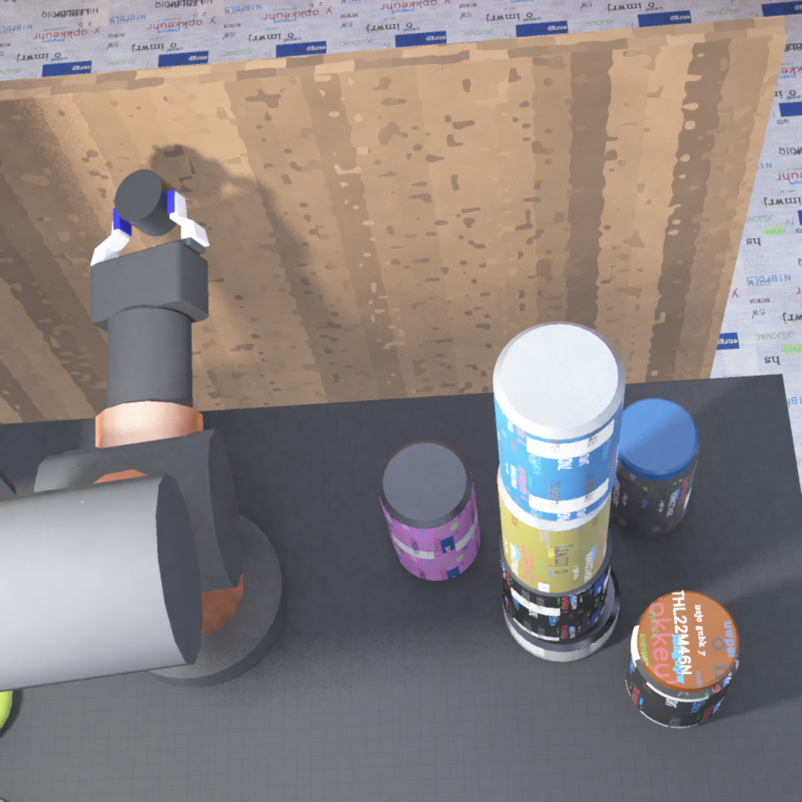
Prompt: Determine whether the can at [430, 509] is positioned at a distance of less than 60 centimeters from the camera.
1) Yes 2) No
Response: 2) No

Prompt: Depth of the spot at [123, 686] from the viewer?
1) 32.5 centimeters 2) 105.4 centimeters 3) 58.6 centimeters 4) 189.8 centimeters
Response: 2) 105.4 centimeters

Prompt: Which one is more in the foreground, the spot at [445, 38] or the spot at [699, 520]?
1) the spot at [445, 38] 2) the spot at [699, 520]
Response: 2) the spot at [699, 520]

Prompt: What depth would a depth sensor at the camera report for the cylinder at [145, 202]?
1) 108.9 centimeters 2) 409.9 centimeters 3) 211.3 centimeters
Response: 1) 108.9 centimeters

